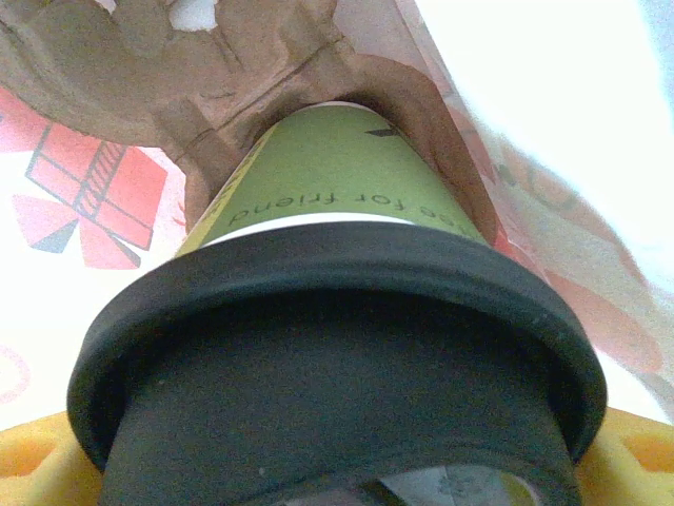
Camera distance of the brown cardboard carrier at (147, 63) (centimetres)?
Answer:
17.3 centimetres
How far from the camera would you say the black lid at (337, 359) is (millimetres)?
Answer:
60 millimetres
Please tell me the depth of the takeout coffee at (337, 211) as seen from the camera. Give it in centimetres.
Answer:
7.7 centimetres
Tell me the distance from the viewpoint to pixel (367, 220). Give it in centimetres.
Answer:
7.4 centimetres
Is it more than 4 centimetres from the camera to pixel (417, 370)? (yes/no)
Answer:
Yes
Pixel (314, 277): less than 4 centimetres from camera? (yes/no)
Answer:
No
